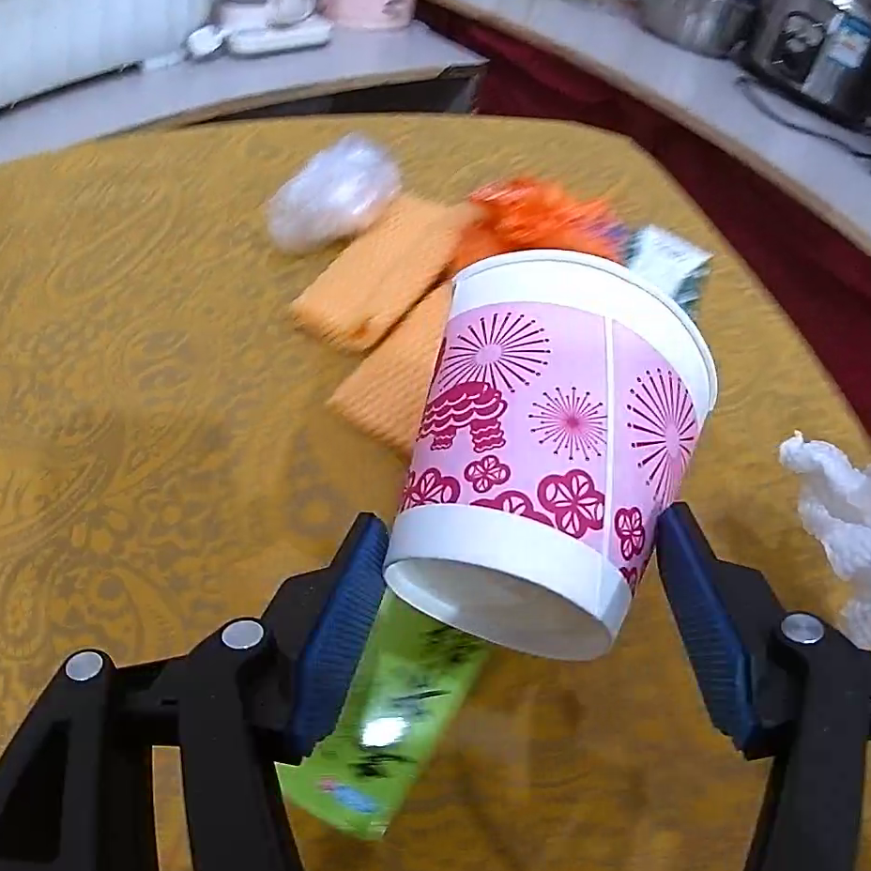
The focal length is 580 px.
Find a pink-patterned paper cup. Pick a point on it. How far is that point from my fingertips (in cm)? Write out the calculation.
Where the fingertips would meet: pixel (517, 517), depth ≈ 13.1 cm
Pink-patterned paper cup: pixel (571, 396), depth ≈ 11.5 cm
Forward = object depth − fingertip depth = 11.5 − 13.1 = -1.6 cm
Right of the fingertips ≈ 1.1 cm
Down from the fingertips ≈ -2.9 cm
Straight-line distance = √(forward² + right² + down²) = √((-1.6)² + 1.1² + (-2.9)²) = 3.5 cm
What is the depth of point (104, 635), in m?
0.157
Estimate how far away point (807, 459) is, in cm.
18.7
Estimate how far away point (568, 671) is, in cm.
19.4
